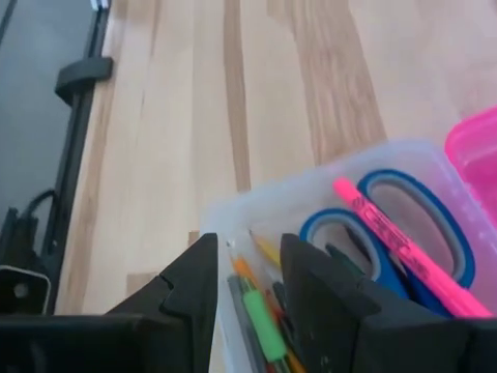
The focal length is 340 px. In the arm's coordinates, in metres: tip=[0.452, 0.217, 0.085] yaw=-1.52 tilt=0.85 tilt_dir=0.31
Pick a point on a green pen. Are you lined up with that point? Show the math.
Green pen: pixel (260, 321)
Going straight down, the gripper lands at: (282, 293)
Offset right in the picture ≈ -0.012 m
Offset up in the picture ≈ -0.016 m
Picture right, in the arm's axes = (cos(yaw), sin(yaw)) = (cos(-1.52), sin(-1.52)) = (0.051, -0.999)
Picture up, in the arm's axes = (-sin(yaw), cos(yaw)) = (0.999, 0.051)
Move = offset right × picture right + offset up × picture up = -0.012 × (0.051, -0.999) + (-0.016) × (0.999, 0.051) = (-0.017, 0.011) m
Goal = tip + move = (0.452, 0.217) + (-0.017, 0.011) = (0.435, 0.228) m
Distance to move = √((-0.017)² + 0.011²) = 0.02025 m
Lined up (within 0.02 m)? 0.02025 ≥ 0.02, so no
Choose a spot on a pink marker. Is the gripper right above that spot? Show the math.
Pink marker: pixel (399, 249)
Going straight down, the gripper lands at: (282, 293)
Offset right in the picture ≈ 0.060 m
Offset up in the picture ≈ 0.014 m
Picture right, in the arm's axes = (cos(yaw), sin(yaw)) = (cos(-1.52), sin(-1.52)) = (0.051, -0.999)
Picture up, in the arm's axes = (-sin(yaw), cos(yaw)) = (0.999, 0.051)
Move = offset right × picture right + offset up × picture up = 0.060 × (0.051, -0.999) + 0.014 × (0.999, 0.051) = (0.017, -0.059) m
Goal = tip + move = (0.452, 0.217) + (0.017, -0.059) = (0.469, 0.158) m
Distance to move = √(0.017² + (-0.059)²) = 0.061 m
Lined up (within 0.02 m)? 0.061 ≥ 0.02, so no
